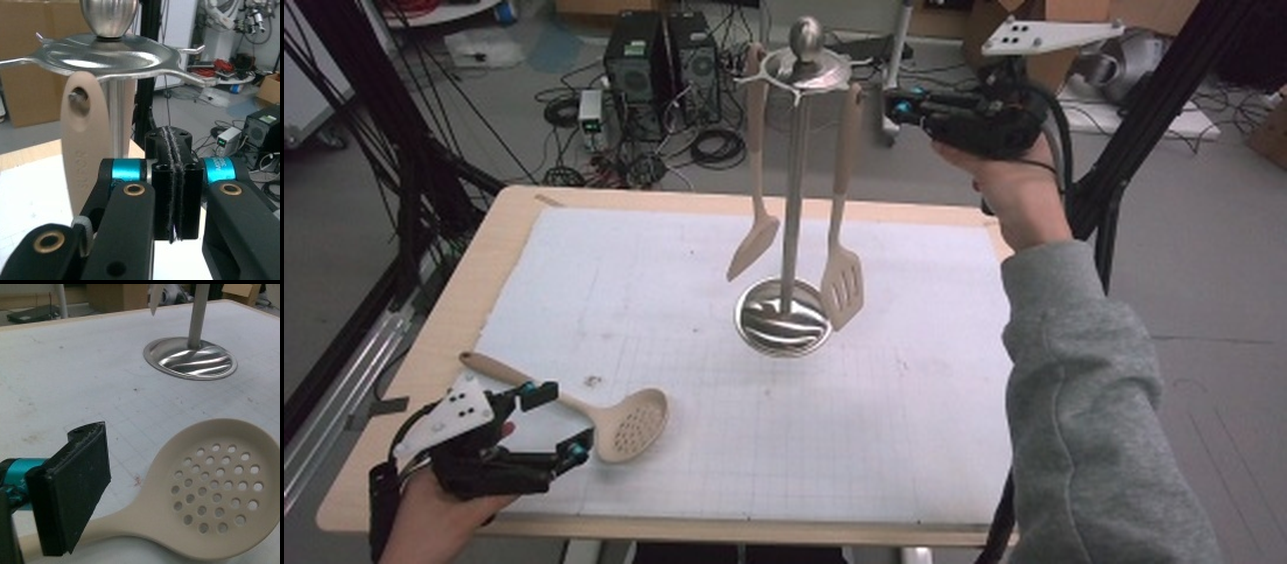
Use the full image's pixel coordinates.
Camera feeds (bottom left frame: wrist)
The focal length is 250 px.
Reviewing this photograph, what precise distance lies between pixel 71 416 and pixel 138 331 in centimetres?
25.9

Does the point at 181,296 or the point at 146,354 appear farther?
the point at 181,296

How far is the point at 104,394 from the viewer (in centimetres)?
31.0

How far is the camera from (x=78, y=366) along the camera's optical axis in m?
0.360

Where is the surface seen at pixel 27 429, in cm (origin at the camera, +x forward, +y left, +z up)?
(26.1, 10.4, -0.5)

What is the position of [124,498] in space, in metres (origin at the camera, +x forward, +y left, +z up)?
(0.202, 0.011, -0.058)

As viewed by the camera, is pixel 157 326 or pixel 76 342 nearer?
pixel 76 342

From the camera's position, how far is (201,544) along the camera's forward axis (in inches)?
6.14

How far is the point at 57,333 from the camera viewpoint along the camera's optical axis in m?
0.440

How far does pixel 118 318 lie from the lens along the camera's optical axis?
51.4 cm

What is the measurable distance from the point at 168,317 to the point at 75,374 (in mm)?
296

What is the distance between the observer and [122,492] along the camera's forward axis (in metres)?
0.205

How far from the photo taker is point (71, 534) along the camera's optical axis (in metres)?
0.073

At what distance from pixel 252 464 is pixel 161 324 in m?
0.406

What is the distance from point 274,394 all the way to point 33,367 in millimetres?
322

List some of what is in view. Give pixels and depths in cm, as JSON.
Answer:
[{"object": "slotted spoon", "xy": [218, 486], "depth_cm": 17.5}]

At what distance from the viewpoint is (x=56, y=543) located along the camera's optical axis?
0.227 ft

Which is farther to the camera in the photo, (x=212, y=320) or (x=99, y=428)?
(x=212, y=320)
